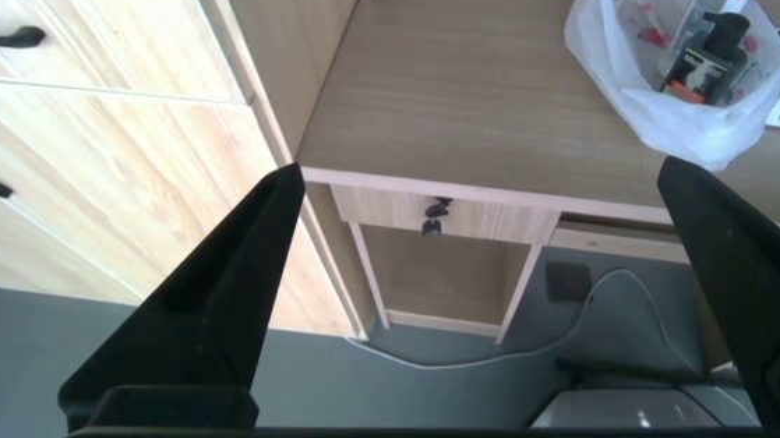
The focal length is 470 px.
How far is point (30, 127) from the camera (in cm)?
48.5
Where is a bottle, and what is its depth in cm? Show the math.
Pixel: (710, 62)
Endpoints: (685, 43), (737, 74)
Size in the image = √((737 − 685)² + (74 − 43)²) = 61 px
Actual size ≈ 5.9 cm
Depth = focal length × actual size / size in the image = 470 × 5.9 / 61 = 45.5 cm
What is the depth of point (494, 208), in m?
0.540
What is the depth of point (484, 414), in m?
0.982
